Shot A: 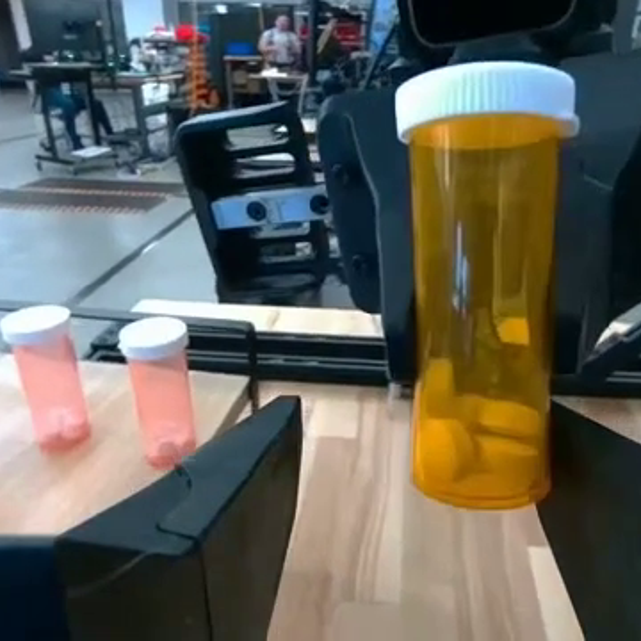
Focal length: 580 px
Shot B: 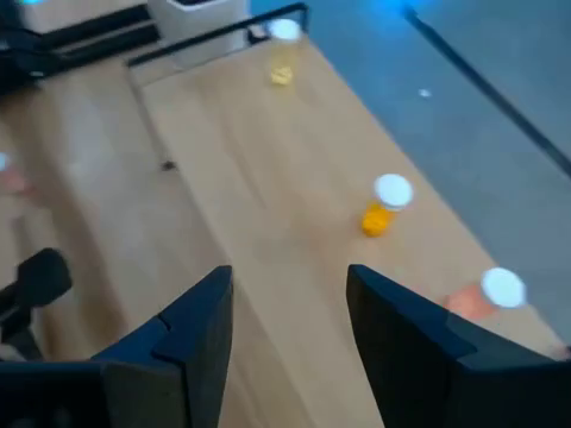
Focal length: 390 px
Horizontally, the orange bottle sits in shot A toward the right.
